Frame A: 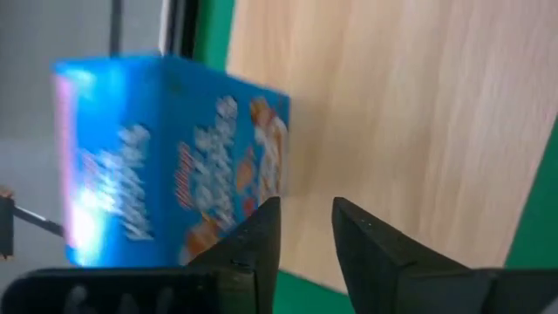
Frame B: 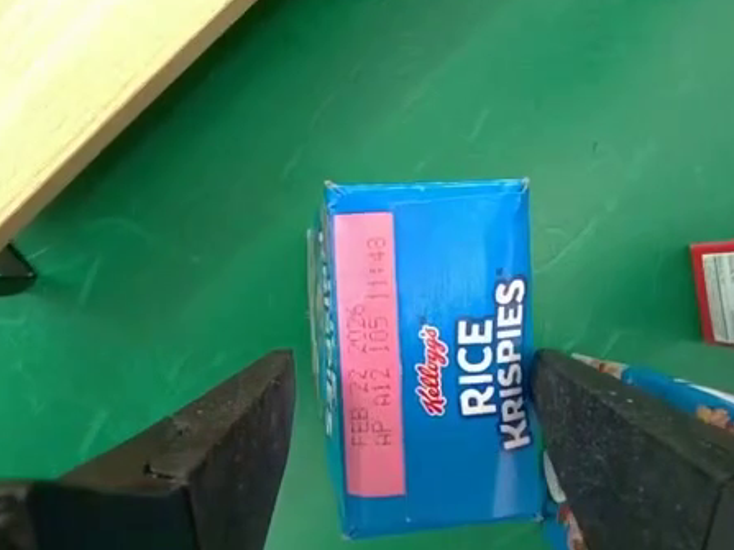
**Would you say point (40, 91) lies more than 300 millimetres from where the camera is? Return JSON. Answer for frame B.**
{"answer": false}

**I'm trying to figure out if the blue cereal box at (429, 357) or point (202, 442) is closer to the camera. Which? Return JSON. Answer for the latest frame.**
{"answer": "point (202, 442)"}

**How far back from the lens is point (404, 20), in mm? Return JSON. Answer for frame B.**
{"answer_mm": 226}

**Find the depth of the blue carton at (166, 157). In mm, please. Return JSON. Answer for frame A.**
{"answer_mm": 86}

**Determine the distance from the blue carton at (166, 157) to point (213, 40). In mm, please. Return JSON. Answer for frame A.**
{"answer_mm": 202}

